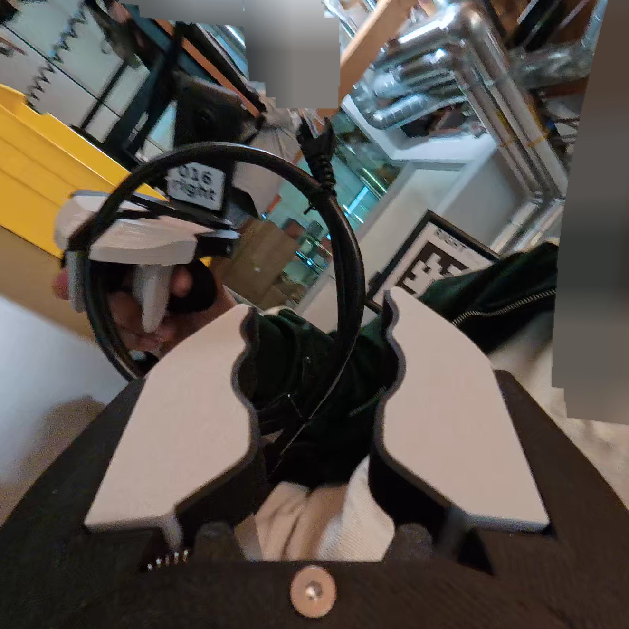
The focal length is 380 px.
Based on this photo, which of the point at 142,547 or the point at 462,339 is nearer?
the point at 142,547

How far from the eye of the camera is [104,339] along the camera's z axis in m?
0.164

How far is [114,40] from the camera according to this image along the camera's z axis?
6.149 ft

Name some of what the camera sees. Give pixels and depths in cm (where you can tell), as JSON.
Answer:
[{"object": "dark sleeve", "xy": [298, 373], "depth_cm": 38.3}, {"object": "cable", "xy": [349, 265]}]

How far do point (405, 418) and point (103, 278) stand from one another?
147 millimetres

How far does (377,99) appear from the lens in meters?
4.044

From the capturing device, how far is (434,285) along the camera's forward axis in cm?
46.6

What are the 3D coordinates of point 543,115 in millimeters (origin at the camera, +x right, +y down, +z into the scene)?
(1598, -1369, 2702)

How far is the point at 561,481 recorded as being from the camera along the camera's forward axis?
65mm

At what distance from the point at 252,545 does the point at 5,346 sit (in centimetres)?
20.7

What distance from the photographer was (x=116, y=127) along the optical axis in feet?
5.141

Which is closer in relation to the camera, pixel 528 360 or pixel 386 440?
pixel 386 440

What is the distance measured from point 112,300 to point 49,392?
0.074 m

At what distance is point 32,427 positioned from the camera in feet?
0.693

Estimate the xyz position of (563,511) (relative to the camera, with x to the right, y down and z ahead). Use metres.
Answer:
(0.041, 0.033, 0.061)

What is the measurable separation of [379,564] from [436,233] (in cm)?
106.9

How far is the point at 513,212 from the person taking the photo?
3.318m

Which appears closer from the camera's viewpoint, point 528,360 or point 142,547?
point 142,547
